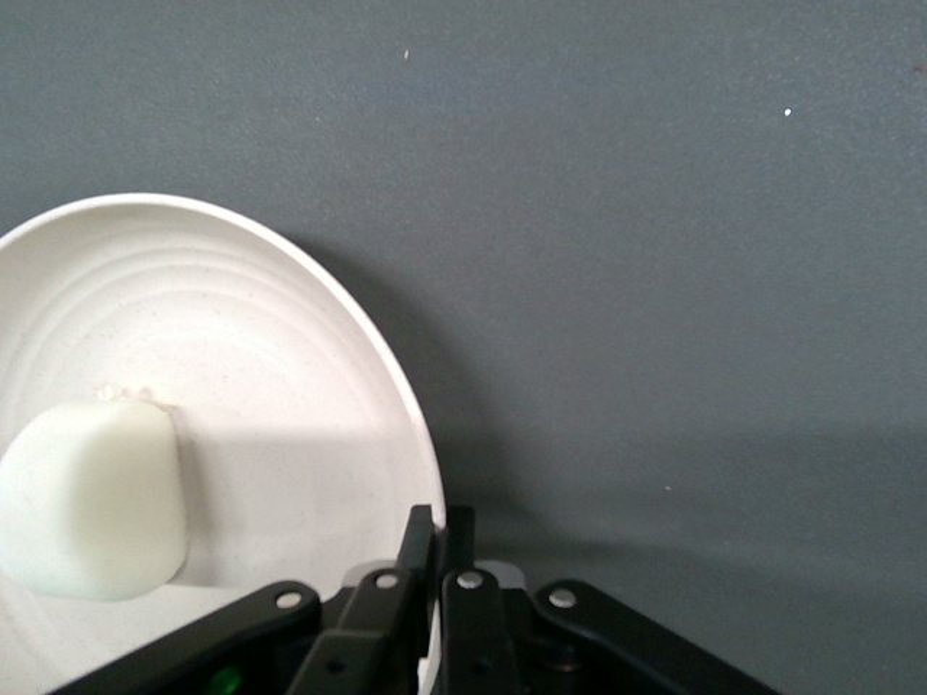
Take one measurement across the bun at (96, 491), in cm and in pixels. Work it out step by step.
Physical span: about 5.9 cm
Edge pixels: (96, 400), (96, 601)
Span in the image = 601 - 400 = 201 px
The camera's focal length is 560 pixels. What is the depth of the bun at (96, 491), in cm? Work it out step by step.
Distance = focal length * physical span / span in the image = 560 * 5.9 / 201 = 16.4 cm
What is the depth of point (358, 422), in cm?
16.8
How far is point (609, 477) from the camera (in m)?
0.168
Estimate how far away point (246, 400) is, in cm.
17.7
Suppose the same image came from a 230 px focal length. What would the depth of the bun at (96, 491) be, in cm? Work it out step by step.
Distance = focal length * physical span / span in the image = 230 * 5.9 / 201 = 6.8 cm
